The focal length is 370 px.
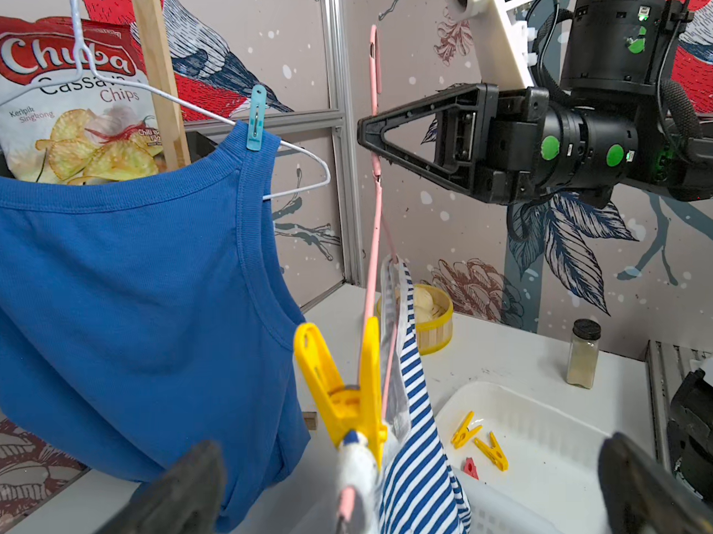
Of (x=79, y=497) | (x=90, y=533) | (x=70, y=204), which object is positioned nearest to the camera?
(x=70, y=204)

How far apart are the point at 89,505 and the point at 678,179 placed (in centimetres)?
73.9

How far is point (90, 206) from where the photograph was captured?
0.35m

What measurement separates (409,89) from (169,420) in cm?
71.5

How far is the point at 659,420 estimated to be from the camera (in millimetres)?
536

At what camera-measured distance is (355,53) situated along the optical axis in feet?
2.78

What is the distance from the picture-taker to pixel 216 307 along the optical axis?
40.7cm

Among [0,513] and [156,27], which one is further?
[0,513]

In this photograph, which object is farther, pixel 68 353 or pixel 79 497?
pixel 79 497

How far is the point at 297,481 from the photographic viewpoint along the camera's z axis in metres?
0.54

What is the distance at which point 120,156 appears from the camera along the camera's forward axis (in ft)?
1.57

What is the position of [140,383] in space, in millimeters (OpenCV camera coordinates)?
(-211, 107, 412)

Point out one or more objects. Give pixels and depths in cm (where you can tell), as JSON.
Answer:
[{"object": "teal clothespin", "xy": [256, 115], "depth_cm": 35.8}, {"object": "yellow clothespin", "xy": [353, 411]}, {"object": "white wire hanger", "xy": [162, 91]}]

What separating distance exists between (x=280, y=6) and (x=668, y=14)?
2.374ft

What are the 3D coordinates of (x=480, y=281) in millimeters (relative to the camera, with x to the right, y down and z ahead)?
(304, 31, 878)

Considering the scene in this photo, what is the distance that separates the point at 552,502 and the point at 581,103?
0.45 meters

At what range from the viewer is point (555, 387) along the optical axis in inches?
24.69

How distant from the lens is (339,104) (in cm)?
89.8
